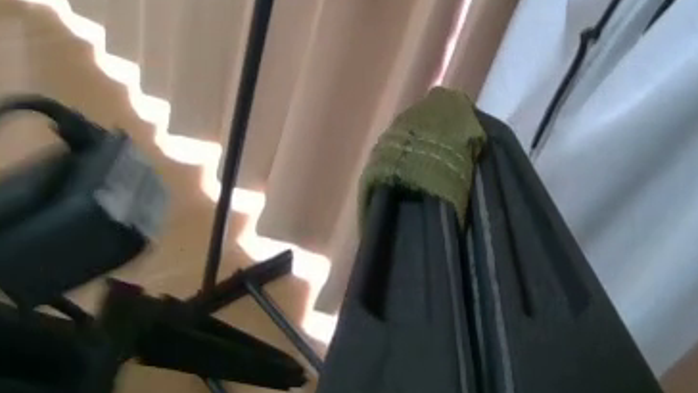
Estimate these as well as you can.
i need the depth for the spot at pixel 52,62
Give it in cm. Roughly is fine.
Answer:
149 centimeters
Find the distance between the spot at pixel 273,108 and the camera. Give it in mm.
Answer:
1039 millimeters
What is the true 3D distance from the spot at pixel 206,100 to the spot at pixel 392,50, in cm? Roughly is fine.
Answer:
50 centimeters
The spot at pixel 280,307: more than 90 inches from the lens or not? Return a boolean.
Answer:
false
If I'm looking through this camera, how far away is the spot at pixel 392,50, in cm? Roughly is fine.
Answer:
77 centimeters
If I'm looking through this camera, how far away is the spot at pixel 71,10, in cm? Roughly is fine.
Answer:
136 centimeters
